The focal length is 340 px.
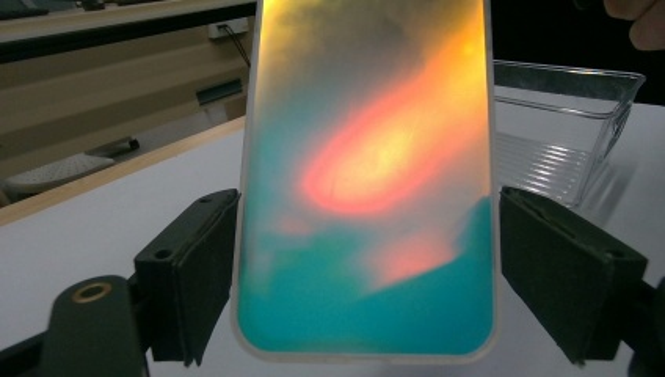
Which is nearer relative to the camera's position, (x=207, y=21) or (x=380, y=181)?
(x=380, y=181)

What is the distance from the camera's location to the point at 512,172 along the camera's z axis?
0.965 ft

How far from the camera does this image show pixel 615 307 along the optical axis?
0.062 meters

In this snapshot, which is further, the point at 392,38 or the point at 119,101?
the point at 119,101

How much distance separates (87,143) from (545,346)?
1454 mm

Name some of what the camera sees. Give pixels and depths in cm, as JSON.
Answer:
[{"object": "tray", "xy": [559, 128], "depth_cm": 24.7}, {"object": "case", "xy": [364, 179], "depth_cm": 9.1}]

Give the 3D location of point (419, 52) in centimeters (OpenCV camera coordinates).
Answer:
(2.4, -3.8, 9.5)

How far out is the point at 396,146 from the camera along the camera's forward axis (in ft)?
0.301

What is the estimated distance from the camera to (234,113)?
1.538 metres

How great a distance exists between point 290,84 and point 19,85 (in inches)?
53.21

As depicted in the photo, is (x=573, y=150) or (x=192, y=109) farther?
(x=192, y=109)

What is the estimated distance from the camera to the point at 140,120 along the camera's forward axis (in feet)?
4.253

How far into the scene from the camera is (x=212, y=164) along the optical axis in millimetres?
370

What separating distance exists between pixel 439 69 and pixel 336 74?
0.095 feet

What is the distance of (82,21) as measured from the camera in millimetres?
1040

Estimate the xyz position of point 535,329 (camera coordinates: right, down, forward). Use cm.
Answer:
(10.4, 7.2, 17.3)

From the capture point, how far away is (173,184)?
34.1cm

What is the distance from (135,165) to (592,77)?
19.49 inches
